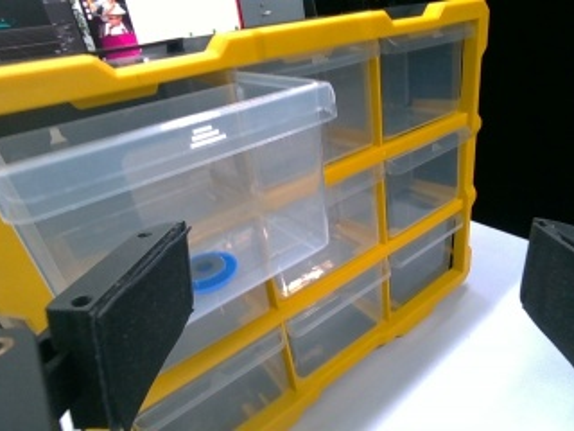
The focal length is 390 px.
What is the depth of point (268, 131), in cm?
14.1
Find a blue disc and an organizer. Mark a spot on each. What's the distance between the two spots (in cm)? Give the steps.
Blue disc: at (212, 264), depth ≈ 16.2 cm
Organizer: at (314, 182), depth ≈ 18.1 cm
Offset across the image ≈ 5.6 cm
Depth offset = 18.1 − 16.2 = 1.9 cm
Distance = √(offset across the image² + depth offset²) = √(5.6² + 1.9²) = 5.9 cm
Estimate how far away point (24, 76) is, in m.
0.157
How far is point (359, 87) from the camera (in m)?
0.285
